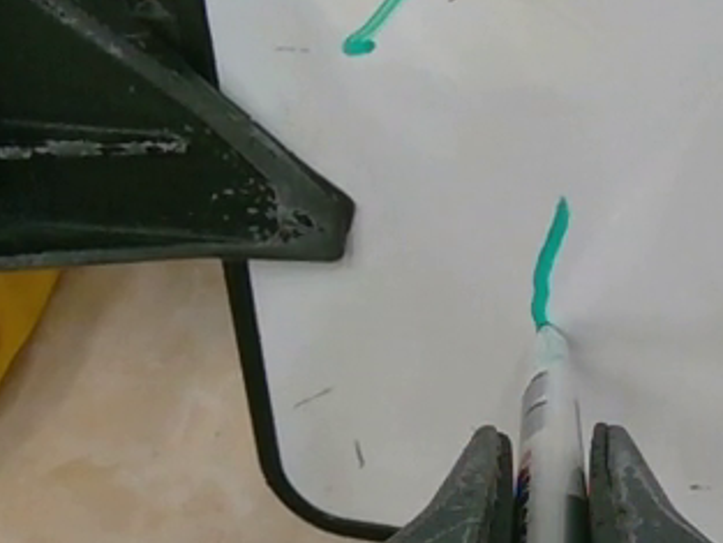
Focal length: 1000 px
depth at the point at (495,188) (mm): 201
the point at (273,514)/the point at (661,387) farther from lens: point at (273,514)
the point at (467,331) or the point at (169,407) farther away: point at (169,407)
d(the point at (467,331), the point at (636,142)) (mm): 58
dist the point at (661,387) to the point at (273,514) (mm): 125
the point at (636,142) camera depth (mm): 185
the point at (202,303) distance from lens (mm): 324
